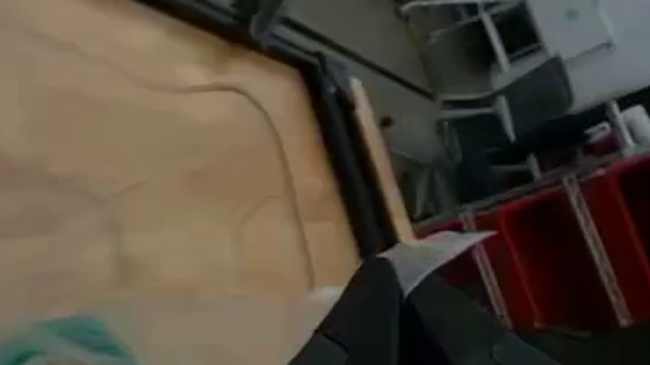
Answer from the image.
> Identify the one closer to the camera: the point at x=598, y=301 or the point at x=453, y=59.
the point at x=598, y=301
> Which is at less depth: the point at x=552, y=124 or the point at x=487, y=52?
the point at x=552, y=124
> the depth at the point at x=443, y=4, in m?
4.85 m
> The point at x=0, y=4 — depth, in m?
0.31 m
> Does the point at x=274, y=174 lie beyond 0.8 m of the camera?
no
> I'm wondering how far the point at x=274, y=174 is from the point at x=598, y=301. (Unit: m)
1.56 m
